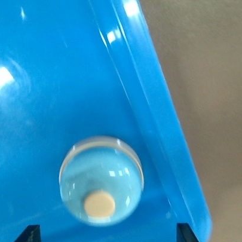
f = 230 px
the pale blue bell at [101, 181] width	2.3 inches.
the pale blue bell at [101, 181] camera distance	5.8 inches.
